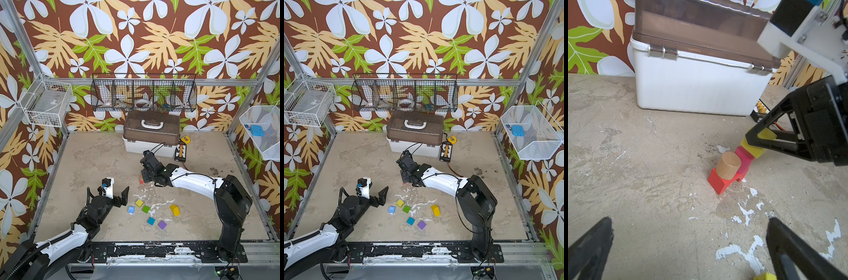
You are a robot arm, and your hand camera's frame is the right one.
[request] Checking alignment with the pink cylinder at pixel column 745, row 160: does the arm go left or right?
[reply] Right.
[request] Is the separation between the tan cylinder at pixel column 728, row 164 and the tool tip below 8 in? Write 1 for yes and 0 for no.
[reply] 1
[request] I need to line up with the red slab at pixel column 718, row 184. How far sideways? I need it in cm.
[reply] Right by 4.8 cm.
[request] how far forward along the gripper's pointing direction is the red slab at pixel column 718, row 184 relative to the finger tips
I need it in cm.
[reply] 12.6 cm.
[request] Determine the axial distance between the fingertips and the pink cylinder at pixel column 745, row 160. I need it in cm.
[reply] 13.3 cm.
